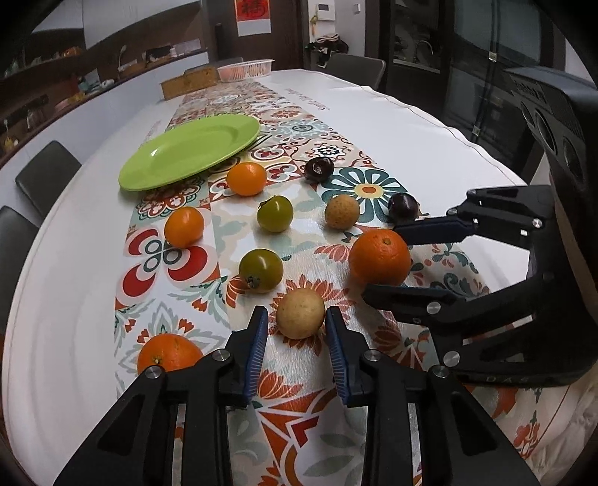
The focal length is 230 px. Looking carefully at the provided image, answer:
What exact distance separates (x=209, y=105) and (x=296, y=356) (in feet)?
2.04

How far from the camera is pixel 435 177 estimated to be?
23.1cm

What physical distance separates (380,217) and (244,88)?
0.70 metres

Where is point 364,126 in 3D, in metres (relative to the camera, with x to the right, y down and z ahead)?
(0.112, -0.209, 0.325)

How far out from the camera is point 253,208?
20.1 cm

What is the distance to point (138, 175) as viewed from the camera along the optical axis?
245mm

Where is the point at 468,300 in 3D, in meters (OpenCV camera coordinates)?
(0.075, 0.020, 0.078)

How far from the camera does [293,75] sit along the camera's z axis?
0.75m

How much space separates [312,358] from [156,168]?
0.31m

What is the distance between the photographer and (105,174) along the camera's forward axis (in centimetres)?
30.7

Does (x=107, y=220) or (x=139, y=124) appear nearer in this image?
(x=107, y=220)

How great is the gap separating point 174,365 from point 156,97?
83.47 inches

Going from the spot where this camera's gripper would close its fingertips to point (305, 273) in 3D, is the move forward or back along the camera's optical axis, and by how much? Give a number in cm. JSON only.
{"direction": "forward", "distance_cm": 2.6}

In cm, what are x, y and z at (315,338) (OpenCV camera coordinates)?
(1.1, 4.9, 12.8)

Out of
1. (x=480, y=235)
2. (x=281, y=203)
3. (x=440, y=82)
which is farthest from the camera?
(x=440, y=82)

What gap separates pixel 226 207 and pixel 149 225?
0.09m

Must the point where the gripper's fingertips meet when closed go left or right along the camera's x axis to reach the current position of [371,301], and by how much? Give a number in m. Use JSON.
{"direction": "right", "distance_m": 0.044}

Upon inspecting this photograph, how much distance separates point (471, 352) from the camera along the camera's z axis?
0.06 meters

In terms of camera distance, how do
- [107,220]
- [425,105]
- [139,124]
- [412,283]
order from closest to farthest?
[412,283] < [107,220] < [139,124] < [425,105]

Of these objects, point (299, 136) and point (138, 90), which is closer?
point (299, 136)

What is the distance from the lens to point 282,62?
5.836 feet

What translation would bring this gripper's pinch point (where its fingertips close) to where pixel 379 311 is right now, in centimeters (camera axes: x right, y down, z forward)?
(5.3, 0.2, 0.5)

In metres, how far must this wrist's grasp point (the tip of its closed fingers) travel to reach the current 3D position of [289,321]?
0.02

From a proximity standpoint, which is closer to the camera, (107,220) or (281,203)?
(281,203)

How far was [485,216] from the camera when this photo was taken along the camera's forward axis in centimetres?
10.2

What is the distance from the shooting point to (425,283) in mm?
145
